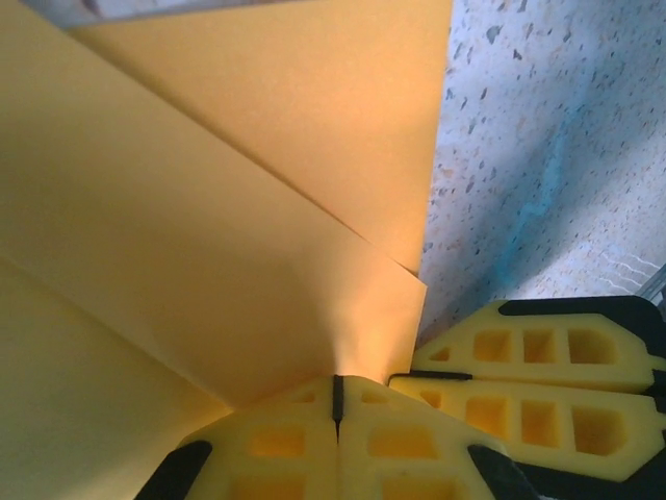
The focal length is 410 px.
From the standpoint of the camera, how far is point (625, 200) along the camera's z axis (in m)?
0.20

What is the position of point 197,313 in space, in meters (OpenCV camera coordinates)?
(-0.021, 0.010, 0.063)

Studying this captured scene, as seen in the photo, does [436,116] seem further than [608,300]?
No

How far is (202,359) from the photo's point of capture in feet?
0.22

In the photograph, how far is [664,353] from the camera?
96 mm

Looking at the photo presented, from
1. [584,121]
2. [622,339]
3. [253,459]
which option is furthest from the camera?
[584,121]

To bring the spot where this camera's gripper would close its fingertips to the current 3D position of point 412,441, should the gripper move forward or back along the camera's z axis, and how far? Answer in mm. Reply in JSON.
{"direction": "back", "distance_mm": 23}

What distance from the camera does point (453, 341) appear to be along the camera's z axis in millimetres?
119

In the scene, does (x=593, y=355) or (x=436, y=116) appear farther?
(x=593, y=355)

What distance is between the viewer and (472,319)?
0.403 feet

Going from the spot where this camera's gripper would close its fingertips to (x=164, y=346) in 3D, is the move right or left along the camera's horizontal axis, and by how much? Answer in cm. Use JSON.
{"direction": "left", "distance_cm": 2.7}

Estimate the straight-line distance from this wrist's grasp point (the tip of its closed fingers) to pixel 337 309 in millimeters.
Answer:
23

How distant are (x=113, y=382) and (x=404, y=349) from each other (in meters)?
0.07

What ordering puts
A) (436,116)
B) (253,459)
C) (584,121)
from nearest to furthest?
(253,459)
(436,116)
(584,121)

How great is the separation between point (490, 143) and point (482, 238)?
0.03 m

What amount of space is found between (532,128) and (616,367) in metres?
0.06

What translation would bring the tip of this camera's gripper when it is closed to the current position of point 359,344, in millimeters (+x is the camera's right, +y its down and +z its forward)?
(5, -12, 3)

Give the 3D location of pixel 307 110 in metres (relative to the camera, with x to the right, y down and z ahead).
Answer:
(-0.004, -0.021, 0.061)

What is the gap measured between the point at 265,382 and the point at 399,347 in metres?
0.04

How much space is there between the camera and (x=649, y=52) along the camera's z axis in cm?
13.4

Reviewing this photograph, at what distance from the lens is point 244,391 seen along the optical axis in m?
0.08

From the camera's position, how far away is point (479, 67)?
8.2 cm

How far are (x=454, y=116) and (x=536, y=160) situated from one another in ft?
0.16

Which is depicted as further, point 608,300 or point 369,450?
point 608,300

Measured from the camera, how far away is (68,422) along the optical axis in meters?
0.06

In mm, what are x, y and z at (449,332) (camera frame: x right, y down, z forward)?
(35, 25, 122)
